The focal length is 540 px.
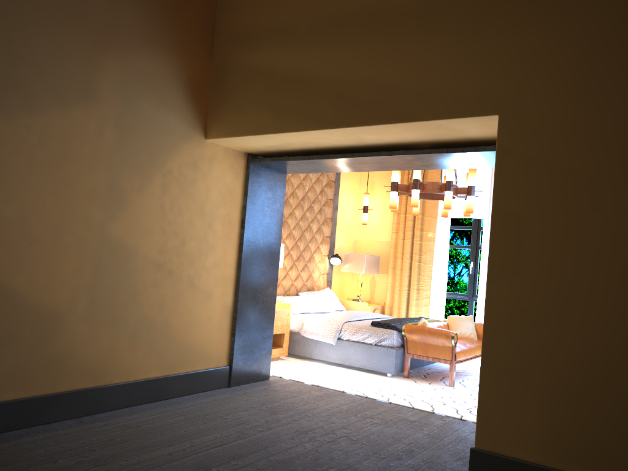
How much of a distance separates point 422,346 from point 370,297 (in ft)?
9.87

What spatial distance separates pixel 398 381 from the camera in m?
5.95

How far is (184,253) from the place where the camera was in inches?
179

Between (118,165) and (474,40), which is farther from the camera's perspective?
(118,165)

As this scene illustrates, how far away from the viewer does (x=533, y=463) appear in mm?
3035

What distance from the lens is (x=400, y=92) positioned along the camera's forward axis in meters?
3.68

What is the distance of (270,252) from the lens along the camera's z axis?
5.45 m

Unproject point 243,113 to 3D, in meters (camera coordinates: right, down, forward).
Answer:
(-0.58, -1.10, 4.47)

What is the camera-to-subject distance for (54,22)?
3537mm

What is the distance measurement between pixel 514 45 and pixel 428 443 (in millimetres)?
2716

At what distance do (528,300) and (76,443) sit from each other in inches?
111

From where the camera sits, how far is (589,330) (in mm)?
2941

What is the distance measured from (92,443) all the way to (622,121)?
358cm

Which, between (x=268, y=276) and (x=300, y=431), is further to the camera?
(x=268, y=276)

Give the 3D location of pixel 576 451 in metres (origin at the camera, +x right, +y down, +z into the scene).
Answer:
(1.41, 1.10, 2.93)

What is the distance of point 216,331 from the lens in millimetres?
4923

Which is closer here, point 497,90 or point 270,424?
point 497,90

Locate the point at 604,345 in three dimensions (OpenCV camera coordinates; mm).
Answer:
(1547, 526, 2897)

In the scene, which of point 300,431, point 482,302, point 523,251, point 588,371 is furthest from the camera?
point 482,302

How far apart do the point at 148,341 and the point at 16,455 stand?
4.46ft

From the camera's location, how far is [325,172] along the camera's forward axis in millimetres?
5281

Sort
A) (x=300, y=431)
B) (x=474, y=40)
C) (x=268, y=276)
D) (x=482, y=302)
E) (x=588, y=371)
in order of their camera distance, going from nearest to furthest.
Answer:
1. (x=588, y=371)
2. (x=474, y=40)
3. (x=300, y=431)
4. (x=268, y=276)
5. (x=482, y=302)

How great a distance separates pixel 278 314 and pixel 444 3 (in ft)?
13.2
